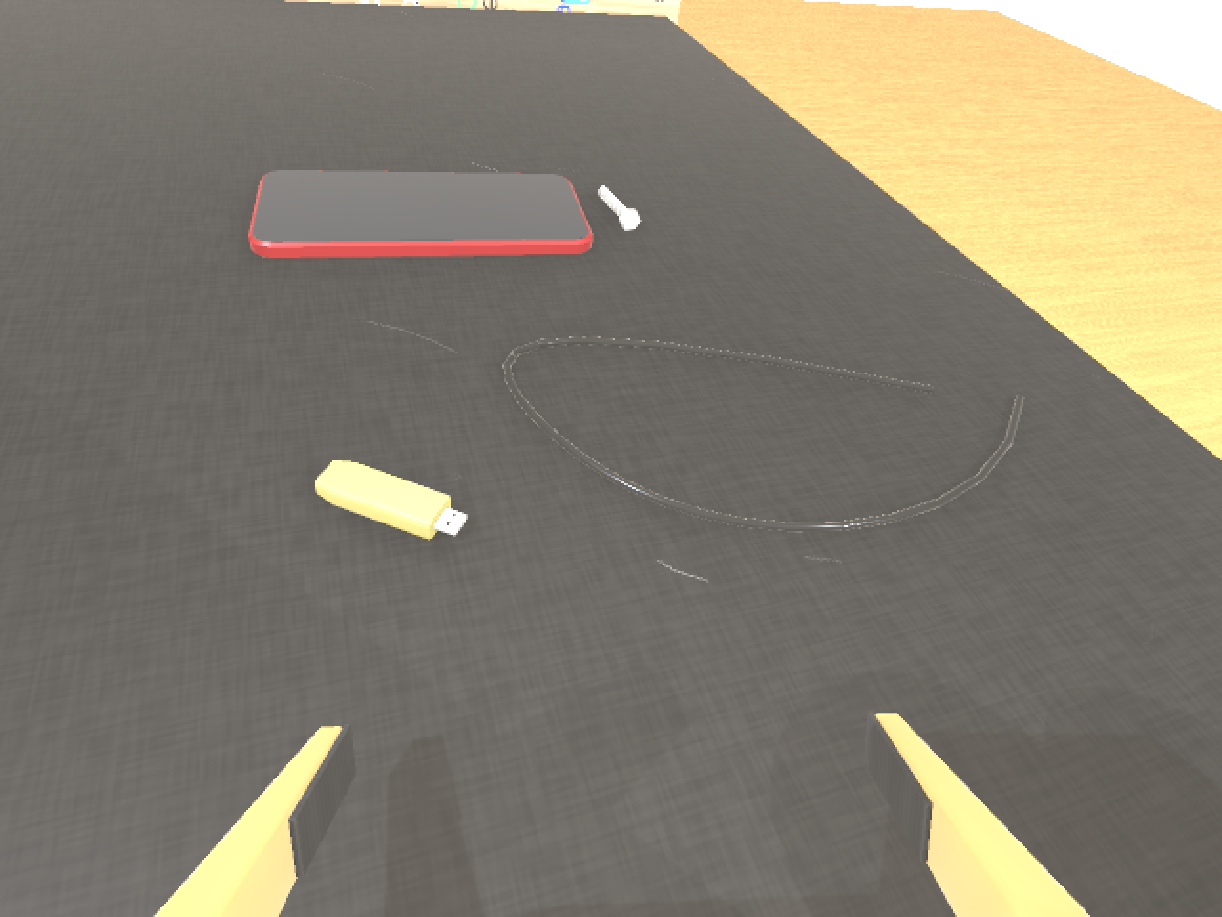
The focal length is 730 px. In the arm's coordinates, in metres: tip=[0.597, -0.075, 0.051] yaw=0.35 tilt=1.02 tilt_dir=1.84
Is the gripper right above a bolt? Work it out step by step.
Bolt: at (623, 216)
Where the gripper would land, going straight down: (596, 794)
Error right in the picture ≈ 0.016 m
Error up in the picture ≈ 0.280 m
Picture right, in the arm's axes = (cos(yaw), sin(yaw)) = (cos(0.35), sin(0.35)) = (0.939, 0.343)
Picture up, in the arm's axes = (-sin(yaw), cos(yaw)) = (-0.343, 0.939)
Move = error right × picture right + error up × picture up = 0.016 × (0.939, 0.343) + 0.280 × (-0.343, 0.939) = (-0.081, 0.268) m
Target = tip + move = (0.597, -0.075) + (-0.081, 0.268) = (0.516, 0.193) m
Length of the move = √((-0.081)² + 0.268²) = 0.280 m
Lined up (within 0.02 m)? 0.280 ≥ 0.02, so no
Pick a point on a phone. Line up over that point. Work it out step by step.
Phone: at (415, 214)
Where the gripper would land, going straight down: (596, 794)
Error right in the picture ≈ -0.083 m
Error up in the picture ≈ 0.258 m
Picture right, in the arm's axes = (cos(yaw), sin(yaw)) = (cos(0.35), sin(0.35)) = (0.939, 0.343)
Picture up, in the arm's axes = (-sin(yaw), cos(yaw)) = (-0.343, 0.939)
Move = error right × picture right + error up × picture up = -0.083 × (0.939, 0.343) + 0.258 × (-0.343, 0.939) = (-0.166, 0.214) m
Target = tip + move = (0.597, -0.075) + (-0.166, 0.214) = (0.431, 0.139) m
Length of the move = √((-0.166)² + 0.214²) = 0.271 m
Lined up before moving (within 0.02 m)? 0.271 ≥ 0.02, so no
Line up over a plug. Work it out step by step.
Plug: at (388, 499)
Where the gripper would land, going straight down: (596, 794)
Error right in the picture ≈ -0.062 m
Error up in the picture ≈ 0.080 m
Picture right, in the arm's axes = (cos(yaw), sin(yaw)) = (cos(0.35), sin(0.35)) = (0.939, 0.343)
Picture up, in the arm's axes = (-sin(yaw), cos(yaw)) = (-0.343, 0.939)
Move = error right × picture right + error up × picture up = -0.062 × (0.939, 0.343) + 0.080 × (-0.343, 0.939) = (-0.086, 0.054) m
Target = tip + move = (0.597, -0.075) + (-0.086, 0.054) = (0.511, -0.021) m
Length of the move = √((-0.086)² + 0.054²) = 0.102 m
Lined up before moving (within 0.02 m)? 0.102 ≥ 0.02, so no
